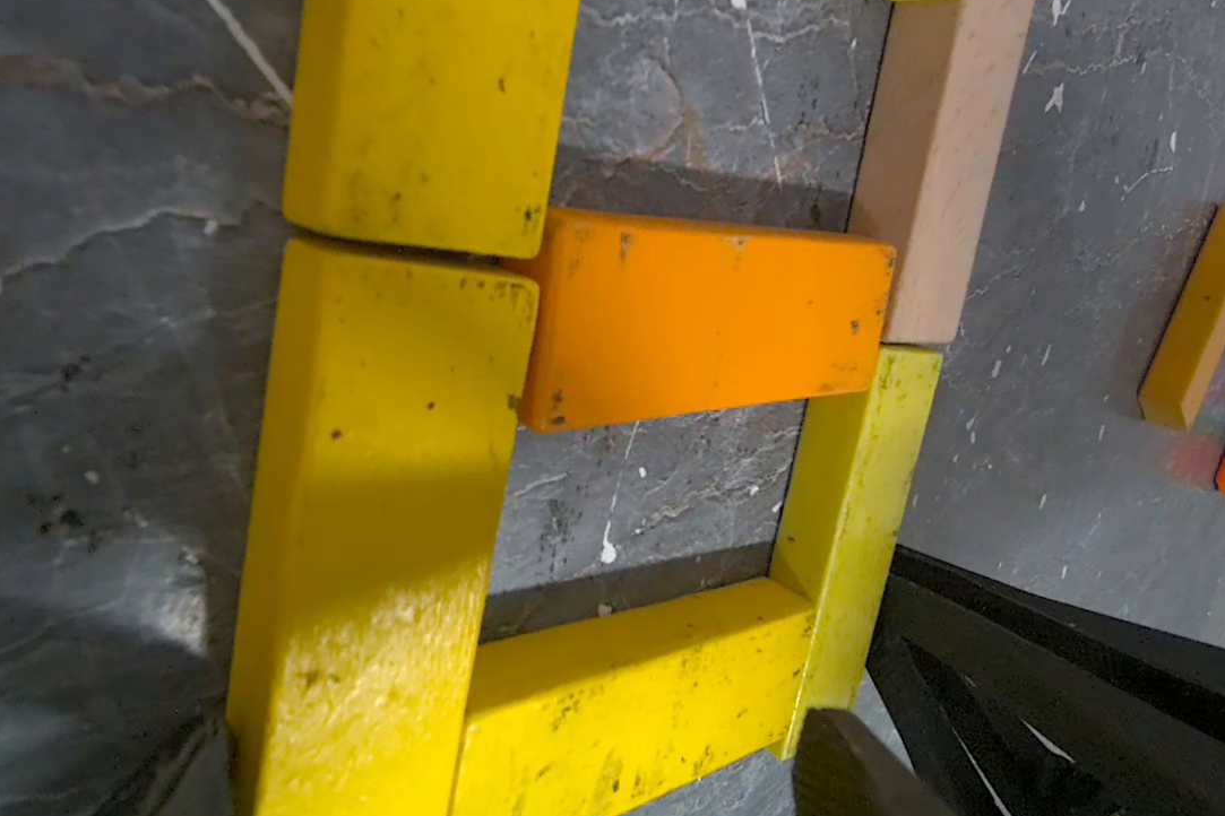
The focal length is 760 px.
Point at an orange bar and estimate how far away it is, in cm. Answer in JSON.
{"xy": [691, 318], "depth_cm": 11.6}
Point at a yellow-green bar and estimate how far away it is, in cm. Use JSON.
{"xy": [397, 336], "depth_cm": 8.7}
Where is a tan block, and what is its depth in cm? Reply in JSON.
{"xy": [955, 44], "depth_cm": 14.3}
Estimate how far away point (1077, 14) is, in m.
0.20
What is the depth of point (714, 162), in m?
0.13
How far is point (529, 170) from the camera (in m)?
0.09
